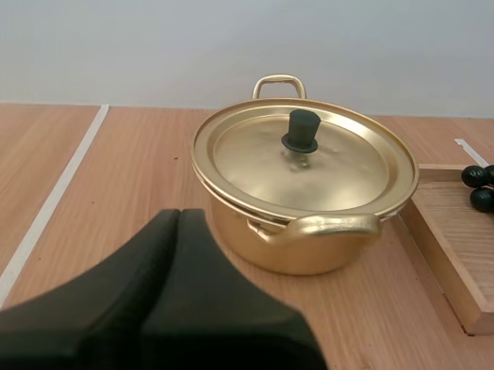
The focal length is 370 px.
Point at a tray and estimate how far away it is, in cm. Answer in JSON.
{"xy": [471, 251], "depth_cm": 28.6}
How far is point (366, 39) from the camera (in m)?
0.443
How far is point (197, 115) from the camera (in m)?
0.479
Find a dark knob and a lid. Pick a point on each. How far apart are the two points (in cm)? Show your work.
Dark knob: pixel (304, 122), depth ≈ 26.8 cm
Lid: pixel (288, 158), depth ≈ 26.8 cm
Gap across the image ≈ 2.9 cm
Depth gap = 26.8 - 26.8 = 0.0 cm
Total distance = √(gap across the image² + depth gap²) = √(2.9² + 0.0²) = 2.9 cm
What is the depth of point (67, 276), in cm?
26.2
